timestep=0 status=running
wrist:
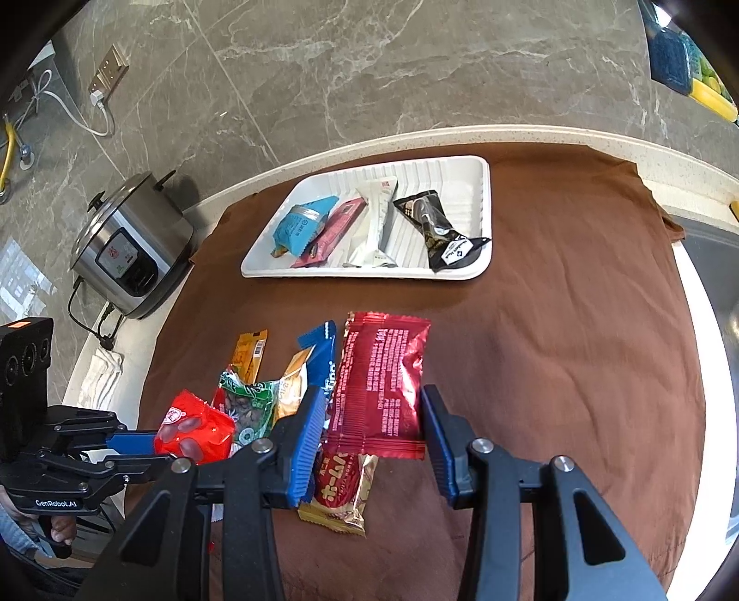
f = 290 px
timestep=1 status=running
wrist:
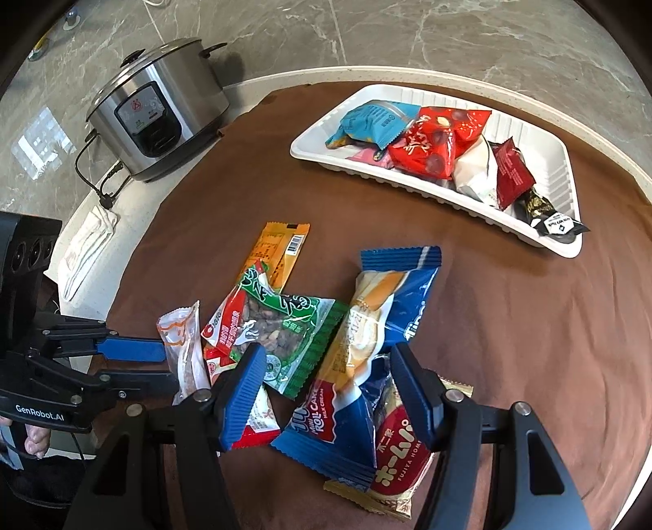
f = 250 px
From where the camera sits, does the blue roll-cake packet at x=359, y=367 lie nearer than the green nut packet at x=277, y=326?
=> Yes.
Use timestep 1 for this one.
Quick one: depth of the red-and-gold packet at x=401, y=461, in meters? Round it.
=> 0.10 m.
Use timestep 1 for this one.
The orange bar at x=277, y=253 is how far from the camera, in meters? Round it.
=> 0.19 m.
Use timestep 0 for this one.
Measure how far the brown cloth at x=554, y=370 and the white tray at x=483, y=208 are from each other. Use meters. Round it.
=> 0.16 m.
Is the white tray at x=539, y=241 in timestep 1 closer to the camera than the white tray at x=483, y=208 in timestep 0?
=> Yes.
